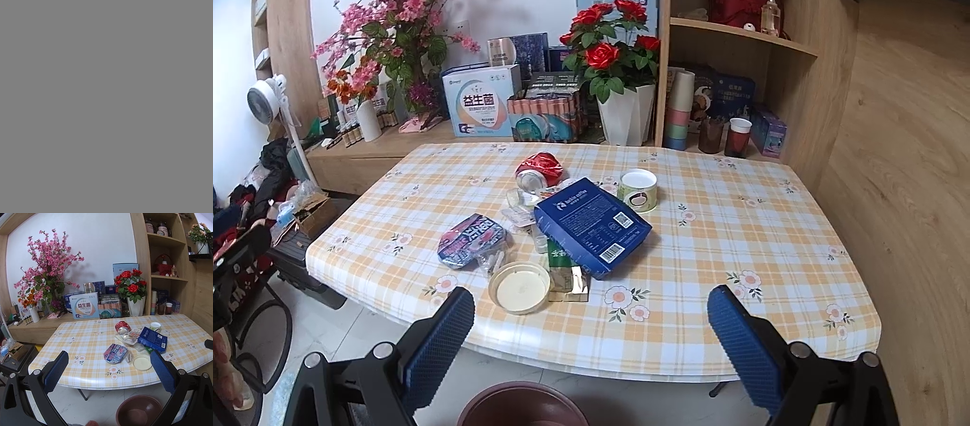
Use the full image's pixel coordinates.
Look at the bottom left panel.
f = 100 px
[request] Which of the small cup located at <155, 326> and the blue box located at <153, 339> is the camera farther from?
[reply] the small cup
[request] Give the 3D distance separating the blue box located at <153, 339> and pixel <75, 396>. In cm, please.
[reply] 78.6 centimetres
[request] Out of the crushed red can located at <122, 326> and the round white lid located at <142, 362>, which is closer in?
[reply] the round white lid
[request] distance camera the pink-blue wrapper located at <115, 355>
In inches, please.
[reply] 17.5 inches
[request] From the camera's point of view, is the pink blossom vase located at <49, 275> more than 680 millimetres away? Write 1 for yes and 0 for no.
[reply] 1
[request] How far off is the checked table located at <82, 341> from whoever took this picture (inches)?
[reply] 23.8 inches
